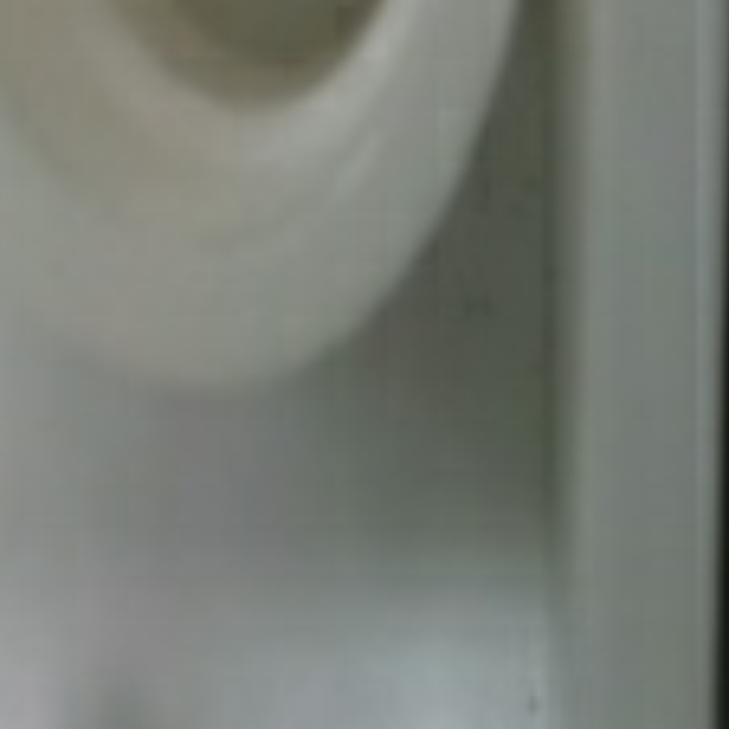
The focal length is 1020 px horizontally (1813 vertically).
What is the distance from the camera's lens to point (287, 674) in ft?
0.29

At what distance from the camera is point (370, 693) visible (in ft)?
0.29

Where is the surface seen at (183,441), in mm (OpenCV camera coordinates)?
(-15, 4, 86)

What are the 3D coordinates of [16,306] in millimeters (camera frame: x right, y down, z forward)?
(-27, -2, 85)

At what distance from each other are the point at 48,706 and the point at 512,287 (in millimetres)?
44

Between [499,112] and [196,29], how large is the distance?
0.075 ft

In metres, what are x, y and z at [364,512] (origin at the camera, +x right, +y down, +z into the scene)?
(0.000, 0.007, 0.085)

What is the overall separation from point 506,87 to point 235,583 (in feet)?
0.11

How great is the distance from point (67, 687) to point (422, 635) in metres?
0.03

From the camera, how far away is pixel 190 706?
89 millimetres

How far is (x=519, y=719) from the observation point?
0.284 feet

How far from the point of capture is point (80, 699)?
90 millimetres

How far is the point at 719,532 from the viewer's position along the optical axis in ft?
0.28

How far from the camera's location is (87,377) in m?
0.09

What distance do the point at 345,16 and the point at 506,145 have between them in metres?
0.01

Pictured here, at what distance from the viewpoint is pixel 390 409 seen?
0.274 ft

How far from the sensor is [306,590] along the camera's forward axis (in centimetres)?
8.7
